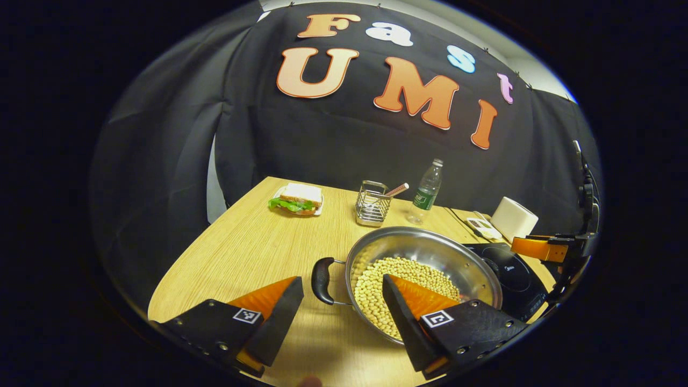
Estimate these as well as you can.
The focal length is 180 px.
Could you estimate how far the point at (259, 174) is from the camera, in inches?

27.8

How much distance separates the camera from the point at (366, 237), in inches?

10.5

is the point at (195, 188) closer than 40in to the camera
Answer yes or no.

yes

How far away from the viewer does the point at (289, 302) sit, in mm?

100

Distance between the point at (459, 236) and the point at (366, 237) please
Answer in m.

0.399

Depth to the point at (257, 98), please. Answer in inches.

21.1

